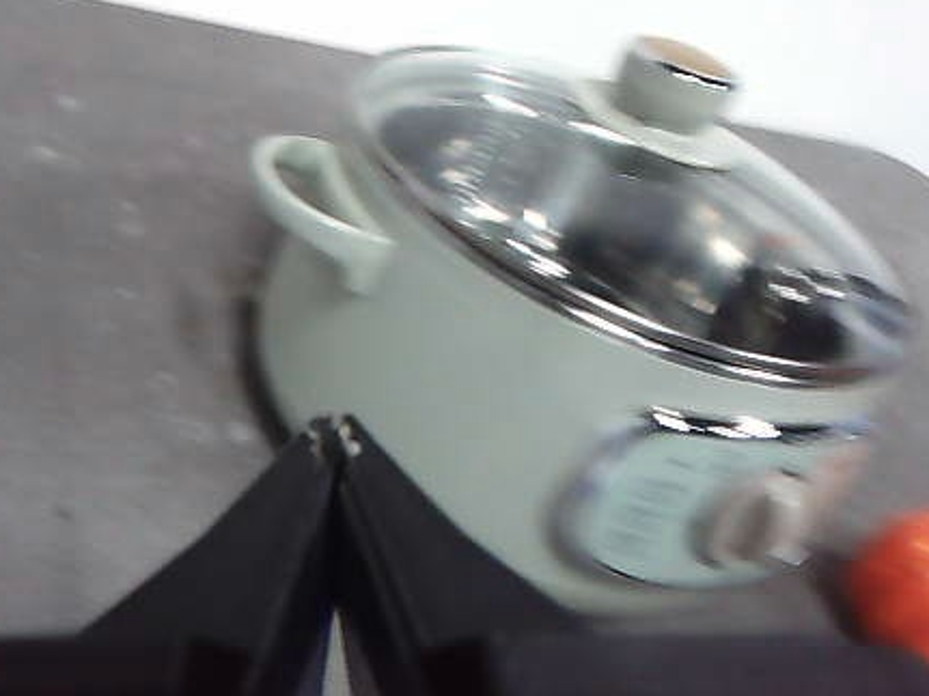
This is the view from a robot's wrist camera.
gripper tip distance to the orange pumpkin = 38 cm
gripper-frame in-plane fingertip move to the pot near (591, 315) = right 8 cm / down 5 cm
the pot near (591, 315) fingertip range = 19 cm
